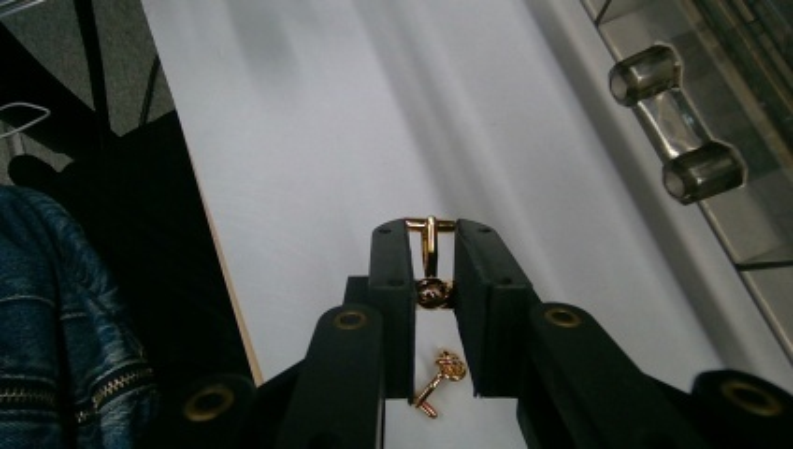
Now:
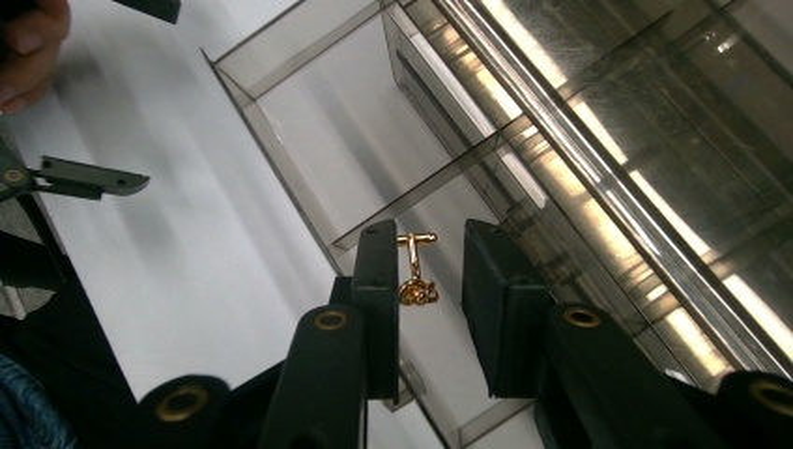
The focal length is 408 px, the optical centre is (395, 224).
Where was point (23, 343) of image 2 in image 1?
[66, 184]
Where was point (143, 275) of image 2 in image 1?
[246, 94]
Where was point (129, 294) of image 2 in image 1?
[227, 113]
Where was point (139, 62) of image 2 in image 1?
out of view
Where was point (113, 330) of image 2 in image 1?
[200, 149]
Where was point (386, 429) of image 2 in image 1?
hidden
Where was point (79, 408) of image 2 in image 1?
[120, 261]
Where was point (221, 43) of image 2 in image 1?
out of view
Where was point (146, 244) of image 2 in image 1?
[256, 60]
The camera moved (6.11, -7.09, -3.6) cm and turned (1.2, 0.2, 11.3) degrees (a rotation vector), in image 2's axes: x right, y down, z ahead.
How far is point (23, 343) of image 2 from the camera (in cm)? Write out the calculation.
In image 1: (66, 184)
Lens distortion: small
Without the rotation = (66, 184) rotated by (-1.2, -0.2, -11.3) degrees = (63, 258)
Shift in y = 258 - 343 = -85 px
Pixels from centre = 258 - 224 = 34 px
Depth = (focal length · move down - pixels from centre · move ahead) / shift = (408 · (-7.09) - 34 · (-3.6)) / (-85) = (-2892.72 - (-122.4)) / (-85) = -2770.32 / (-85) = 32.6 cm
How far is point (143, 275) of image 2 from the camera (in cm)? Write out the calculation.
In image 1: (246, 94)
Lens distortion: small
Without the rotation = (246, 94) rotated by (-1.2, -0.2, -11.3) degrees = (224, 135)
Shift in y = 135 - 275 = -140 px
Pixels from centre = 135 - 224 = -89 px
Depth = (focal length · move down - pixels from centre · move ahead) / shift = (408 · (-7.09) - (-89) · (-3.6)) / (-140) = (-2892.72 - 320.4) / (-140) = -3213.12 / (-140) = 23.0 cm
